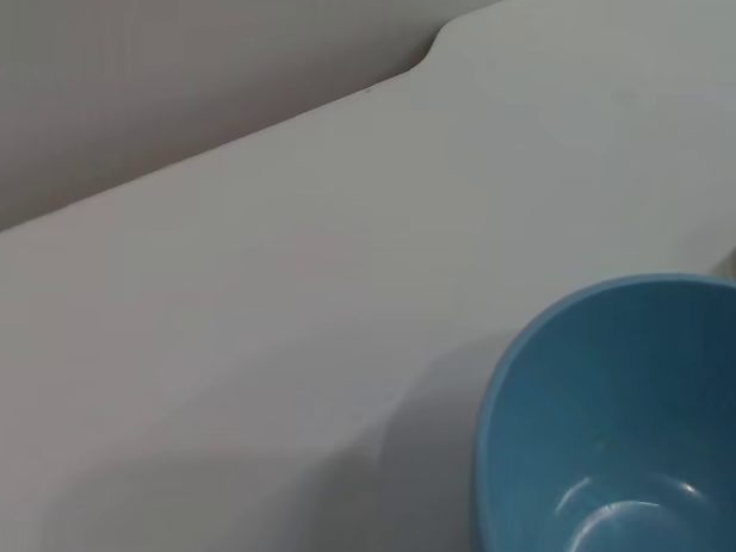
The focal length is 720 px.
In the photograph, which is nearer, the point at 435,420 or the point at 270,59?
the point at 435,420

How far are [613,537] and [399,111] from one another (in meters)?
0.22

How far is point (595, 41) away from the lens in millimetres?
421

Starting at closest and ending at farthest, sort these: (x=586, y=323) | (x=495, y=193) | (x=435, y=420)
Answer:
(x=586, y=323) < (x=435, y=420) < (x=495, y=193)

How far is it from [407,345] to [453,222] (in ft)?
0.23

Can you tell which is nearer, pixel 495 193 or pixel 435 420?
pixel 435 420

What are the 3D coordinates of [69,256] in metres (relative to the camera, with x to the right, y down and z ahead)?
(-0.115, -0.007, 0.283)

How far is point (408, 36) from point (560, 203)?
13.4cm

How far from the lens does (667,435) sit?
0.784ft

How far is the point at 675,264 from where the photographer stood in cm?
32.1

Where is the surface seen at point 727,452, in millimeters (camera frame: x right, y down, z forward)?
(114, 56, 233)

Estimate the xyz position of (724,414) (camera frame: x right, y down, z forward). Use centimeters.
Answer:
(11.2, 4.3, 23.0)

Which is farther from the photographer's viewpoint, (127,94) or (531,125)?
(531,125)

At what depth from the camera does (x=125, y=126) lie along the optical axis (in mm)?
316

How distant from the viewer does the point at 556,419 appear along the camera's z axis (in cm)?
22.9

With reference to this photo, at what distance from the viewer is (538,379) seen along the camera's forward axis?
0.717 ft

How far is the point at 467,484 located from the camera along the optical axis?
0.25m

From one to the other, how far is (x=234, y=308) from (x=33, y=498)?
9.3cm

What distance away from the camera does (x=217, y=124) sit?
1.149 feet

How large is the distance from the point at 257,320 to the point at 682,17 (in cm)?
34.0

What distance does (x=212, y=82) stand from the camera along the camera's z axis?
33.1 cm

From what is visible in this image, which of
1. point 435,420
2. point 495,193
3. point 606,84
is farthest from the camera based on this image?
point 606,84

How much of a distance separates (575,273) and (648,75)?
16.1cm
